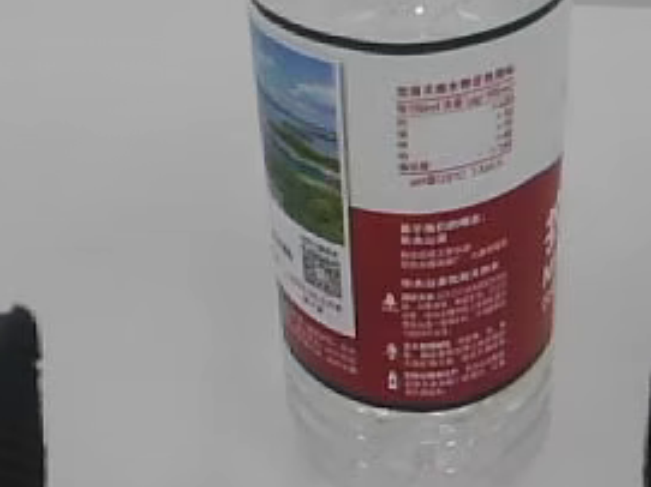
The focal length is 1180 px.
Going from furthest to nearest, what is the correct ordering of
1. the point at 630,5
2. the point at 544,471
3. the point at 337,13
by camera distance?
the point at 630,5, the point at 544,471, the point at 337,13

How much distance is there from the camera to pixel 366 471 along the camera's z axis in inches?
10.75

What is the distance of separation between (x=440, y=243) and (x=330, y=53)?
0.045 m

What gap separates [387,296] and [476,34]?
0.195 ft

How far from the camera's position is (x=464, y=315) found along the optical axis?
0.236m

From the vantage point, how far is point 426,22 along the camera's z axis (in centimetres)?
19.5

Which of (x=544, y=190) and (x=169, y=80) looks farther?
(x=169, y=80)

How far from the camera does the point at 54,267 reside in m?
0.354

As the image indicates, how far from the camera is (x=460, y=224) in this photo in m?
0.221

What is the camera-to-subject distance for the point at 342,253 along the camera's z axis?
0.230 metres

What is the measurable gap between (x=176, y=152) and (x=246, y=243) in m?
0.055

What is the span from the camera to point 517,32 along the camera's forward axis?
200 mm

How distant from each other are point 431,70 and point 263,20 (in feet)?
0.108

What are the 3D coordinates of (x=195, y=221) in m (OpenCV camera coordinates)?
(-0.040, -0.007, 0.366)

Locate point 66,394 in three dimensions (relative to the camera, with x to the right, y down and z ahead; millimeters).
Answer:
(-68, 39, 316)

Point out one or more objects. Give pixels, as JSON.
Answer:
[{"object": "Nongfu Spring water bottle", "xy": [409, 92]}]

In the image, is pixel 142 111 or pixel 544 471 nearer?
pixel 544 471

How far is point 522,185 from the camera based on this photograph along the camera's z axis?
8.75 inches
